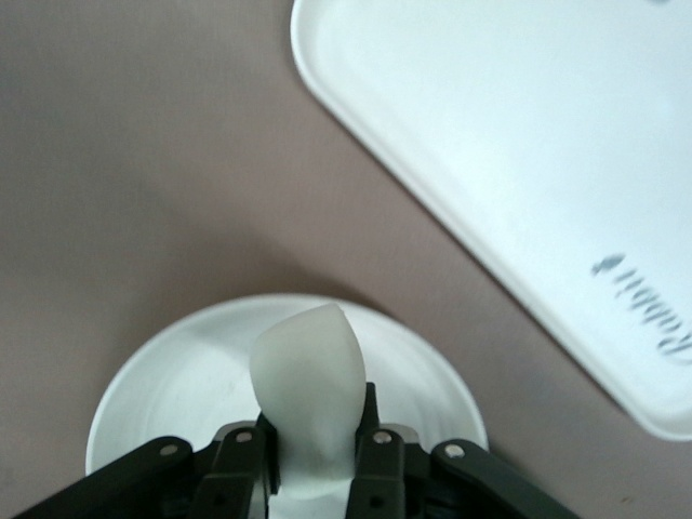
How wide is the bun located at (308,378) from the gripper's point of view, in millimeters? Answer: ~31 millimeters.
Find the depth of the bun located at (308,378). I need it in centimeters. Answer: ~12.1 centimeters.
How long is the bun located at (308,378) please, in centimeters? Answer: ~5.1 centimeters.
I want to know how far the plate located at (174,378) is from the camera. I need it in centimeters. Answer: ~19.7 centimeters.
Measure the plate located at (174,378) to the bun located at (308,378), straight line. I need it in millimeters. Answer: ~106 millimeters.
